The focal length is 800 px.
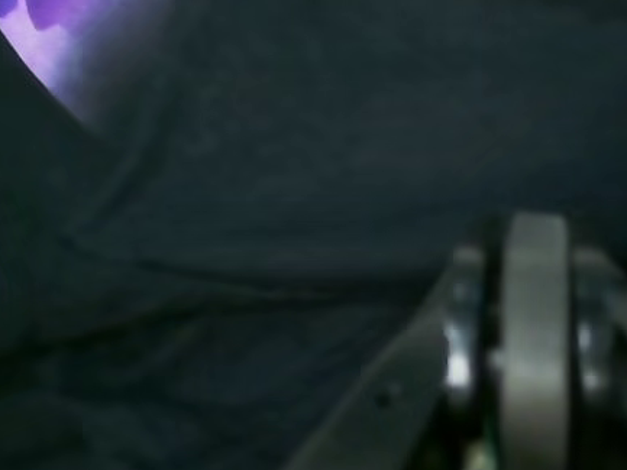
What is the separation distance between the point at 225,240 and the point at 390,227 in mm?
40

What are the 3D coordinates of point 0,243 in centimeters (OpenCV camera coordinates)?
(-7.4, 0.4, 23.0)

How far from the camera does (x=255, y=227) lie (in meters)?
0.202

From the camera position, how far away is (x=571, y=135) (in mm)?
179

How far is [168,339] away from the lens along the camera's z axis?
208mm

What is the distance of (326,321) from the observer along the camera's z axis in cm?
19.2

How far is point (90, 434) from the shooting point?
8.27 inches

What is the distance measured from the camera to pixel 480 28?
0.196m

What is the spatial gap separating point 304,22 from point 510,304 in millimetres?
142

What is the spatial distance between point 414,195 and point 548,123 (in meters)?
0.035

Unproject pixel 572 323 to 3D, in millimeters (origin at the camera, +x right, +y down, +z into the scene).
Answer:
(32, 11, 94)

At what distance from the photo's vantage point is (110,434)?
208 millimetres

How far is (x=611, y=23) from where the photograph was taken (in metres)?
0.189

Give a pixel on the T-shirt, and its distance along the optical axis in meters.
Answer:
[561,36], 0.189 meters

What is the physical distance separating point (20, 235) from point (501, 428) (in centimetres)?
16.6
